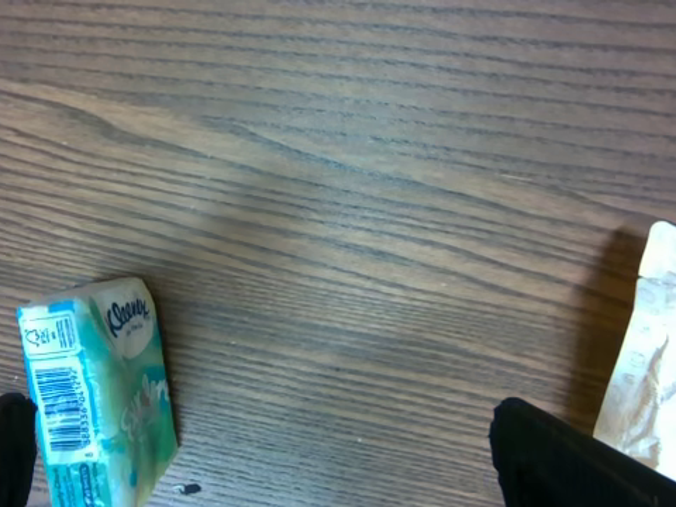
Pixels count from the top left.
side shift to align with the teal tissue pack	0.05 m to the left
fingertip approach distance the teal tissue pack	0.04 m
